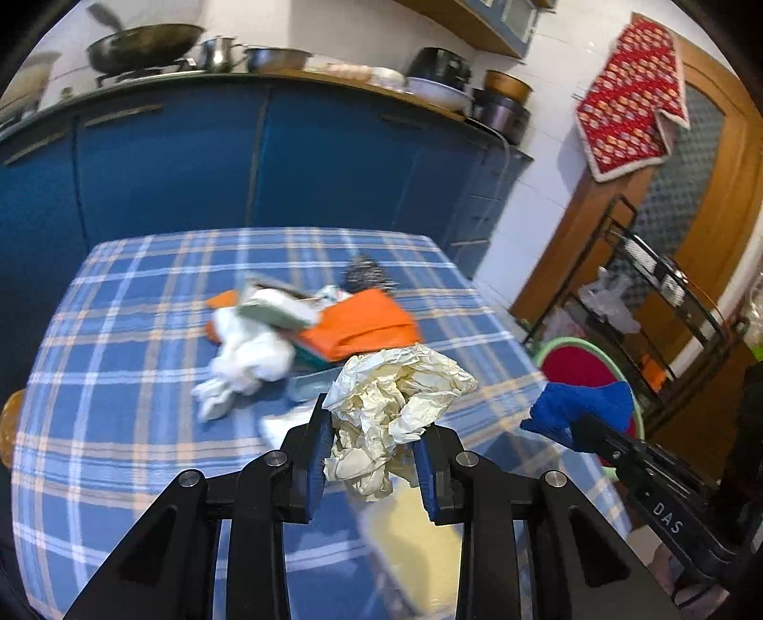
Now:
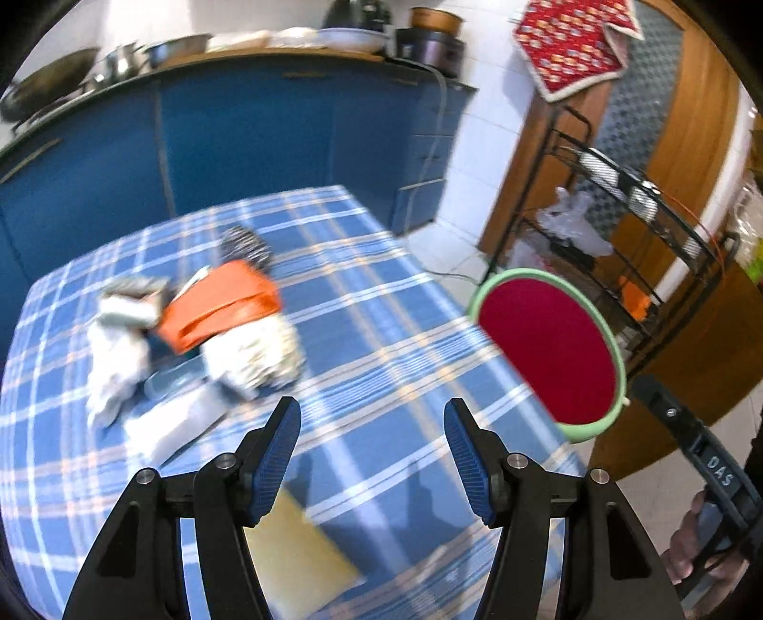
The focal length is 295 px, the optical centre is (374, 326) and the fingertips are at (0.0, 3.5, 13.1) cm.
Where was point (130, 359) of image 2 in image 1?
[276, 356]
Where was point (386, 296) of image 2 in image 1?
[483, 345]
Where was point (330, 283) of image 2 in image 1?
[440, 326]
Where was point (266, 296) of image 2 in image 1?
[415, 327]
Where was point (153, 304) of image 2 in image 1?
[311, 308]
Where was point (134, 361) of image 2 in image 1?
[280, 359]
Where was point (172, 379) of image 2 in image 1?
[307, 385]
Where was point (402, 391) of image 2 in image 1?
[501, 423]
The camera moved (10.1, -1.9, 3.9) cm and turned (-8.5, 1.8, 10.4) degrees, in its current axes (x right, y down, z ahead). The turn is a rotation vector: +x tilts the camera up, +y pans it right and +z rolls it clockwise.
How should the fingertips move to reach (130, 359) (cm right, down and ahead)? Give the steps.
In image 1: (276, 356)
Lens distortion: too large to triangulate
Depth by eye ≈ 15.3 cm
Right of the camera ≈ -17.1 cm
Down from the camera ≈ 2.3 cm
Offset = (right, down, depth) − fingertips = (-17.1, 2.3, 15.3) − (0.0, 3.5, 13.1) = (-17.1, -1.2, 2.2) cm
If I closed now, would that point be between the fingertips? no
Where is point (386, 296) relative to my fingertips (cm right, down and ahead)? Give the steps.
In image 1: (483, 345)
Lens distortion: too large to triangulate
Depth by eye ≈ 28.3 cm
Right of the camera = (x − centre x) × depth / focal length = (386 − 374) × 28.3 / 295 = 1.2 cm
Down from the camera = (y − centre y) × depth / focal length = (296 − 326) × 28.3 / 295 = -2.9 cm
Offset = (right, down, depth) − fingertips = (1.2, -2.9, 28.3) − (0.0, 3.5, 13.1) = (1.2, -6.4, 15.2) cm
If I closed now, would that point be between the fingertips? no
